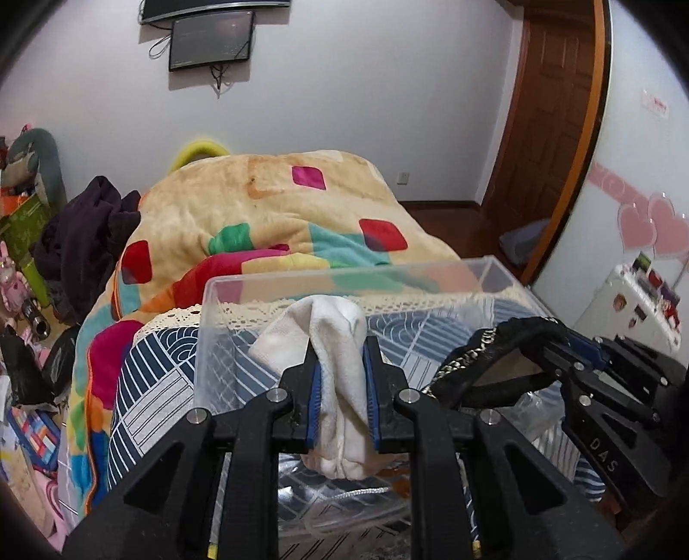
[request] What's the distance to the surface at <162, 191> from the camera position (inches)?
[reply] 20.6 in
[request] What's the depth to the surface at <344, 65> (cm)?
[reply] 107.1 cm
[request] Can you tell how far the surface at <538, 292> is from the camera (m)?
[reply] 1.127 m
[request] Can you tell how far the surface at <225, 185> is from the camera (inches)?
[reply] 21.6 in
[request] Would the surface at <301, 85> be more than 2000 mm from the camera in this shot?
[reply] No
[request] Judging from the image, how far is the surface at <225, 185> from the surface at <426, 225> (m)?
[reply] 1.505 m
